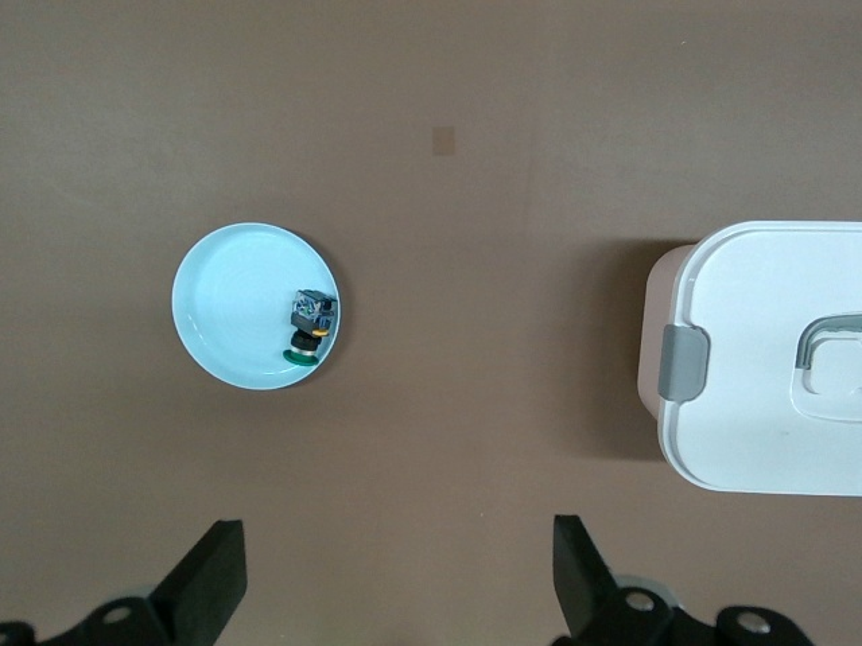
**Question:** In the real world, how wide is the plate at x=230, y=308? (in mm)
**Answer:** My estimate is 188 mm.

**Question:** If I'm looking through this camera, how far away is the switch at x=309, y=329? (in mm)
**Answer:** The switch at x=309, y=329 sits about 553 mm away.

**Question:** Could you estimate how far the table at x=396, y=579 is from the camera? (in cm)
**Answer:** Estimated at 65 cm.

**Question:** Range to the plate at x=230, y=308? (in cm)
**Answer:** Somewhere near 59 cm.

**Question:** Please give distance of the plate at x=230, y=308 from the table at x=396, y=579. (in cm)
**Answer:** Around 39 cm, point to point.

